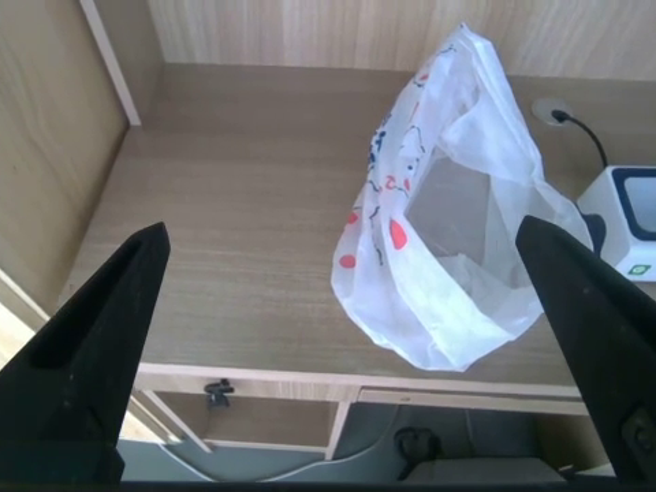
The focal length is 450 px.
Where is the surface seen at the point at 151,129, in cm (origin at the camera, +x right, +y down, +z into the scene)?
(-23.4, -15.3, 59.0)

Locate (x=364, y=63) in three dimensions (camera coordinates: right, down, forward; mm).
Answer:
(51, -265, 678)

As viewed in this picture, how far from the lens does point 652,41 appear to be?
2.145 ft

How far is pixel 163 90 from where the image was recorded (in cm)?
63.7

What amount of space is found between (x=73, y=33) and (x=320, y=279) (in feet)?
1.20

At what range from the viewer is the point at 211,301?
452 millimetres

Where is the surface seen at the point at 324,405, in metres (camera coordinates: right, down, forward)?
(-0.010, 0.341, 0.975)

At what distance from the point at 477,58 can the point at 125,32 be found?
41.0 cm

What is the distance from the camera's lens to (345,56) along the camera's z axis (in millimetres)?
667

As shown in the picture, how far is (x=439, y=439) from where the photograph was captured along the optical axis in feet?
3.47

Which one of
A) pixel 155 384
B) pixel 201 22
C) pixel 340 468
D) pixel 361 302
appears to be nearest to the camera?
pixel 361 302

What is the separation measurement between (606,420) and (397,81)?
0.64 m

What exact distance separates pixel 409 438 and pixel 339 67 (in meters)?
0.81

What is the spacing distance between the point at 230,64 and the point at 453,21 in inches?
12.48

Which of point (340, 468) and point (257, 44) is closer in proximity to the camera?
point (257, 44)

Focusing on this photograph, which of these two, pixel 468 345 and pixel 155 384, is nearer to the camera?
pixel 468 345

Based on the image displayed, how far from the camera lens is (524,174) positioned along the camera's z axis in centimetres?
53.7

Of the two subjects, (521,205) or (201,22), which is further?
(201,22)

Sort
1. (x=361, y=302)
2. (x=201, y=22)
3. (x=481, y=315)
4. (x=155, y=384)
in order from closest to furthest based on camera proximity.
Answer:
(x=481, y=315) < (x=361, y=302) < (x=155, y=384) < (x=201, y=22)

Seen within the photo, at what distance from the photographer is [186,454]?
999 millimetres

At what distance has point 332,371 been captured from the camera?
0.42m

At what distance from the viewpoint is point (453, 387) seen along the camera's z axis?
16.84 inches

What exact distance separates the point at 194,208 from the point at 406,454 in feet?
2.61
